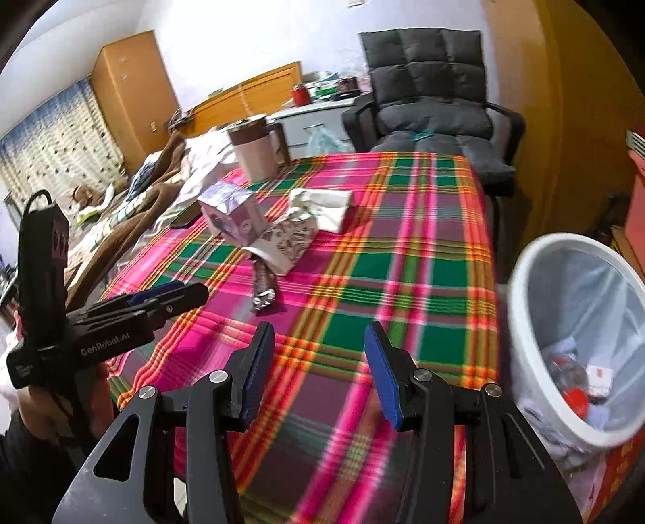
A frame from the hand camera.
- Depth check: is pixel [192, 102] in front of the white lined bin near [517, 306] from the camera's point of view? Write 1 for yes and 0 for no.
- 0
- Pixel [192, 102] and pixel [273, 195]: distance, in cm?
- 204.1 centimetres
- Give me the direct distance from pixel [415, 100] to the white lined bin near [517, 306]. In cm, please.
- 82.3 centimetres
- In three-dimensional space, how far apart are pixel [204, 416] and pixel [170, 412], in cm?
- 1.7 centimetres
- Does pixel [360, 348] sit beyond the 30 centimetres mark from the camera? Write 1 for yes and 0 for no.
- 0
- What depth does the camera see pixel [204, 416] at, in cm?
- 5.7 centimetres
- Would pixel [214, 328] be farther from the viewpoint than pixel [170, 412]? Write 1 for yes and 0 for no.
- 1
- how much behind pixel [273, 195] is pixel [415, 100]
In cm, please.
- 24.4 centimetres
